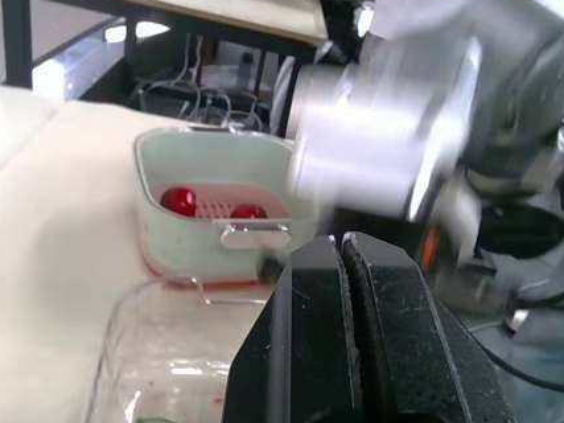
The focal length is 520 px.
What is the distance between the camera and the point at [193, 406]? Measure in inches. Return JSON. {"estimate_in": 12.4}
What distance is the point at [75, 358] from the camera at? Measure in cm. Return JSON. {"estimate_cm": 32.8}
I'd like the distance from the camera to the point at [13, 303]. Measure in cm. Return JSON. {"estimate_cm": 36.2}
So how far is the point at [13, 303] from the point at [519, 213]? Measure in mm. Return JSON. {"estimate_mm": 347}
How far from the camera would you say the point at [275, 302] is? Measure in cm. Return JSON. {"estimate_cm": 7.0}
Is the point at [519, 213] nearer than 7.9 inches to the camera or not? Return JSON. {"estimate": false}
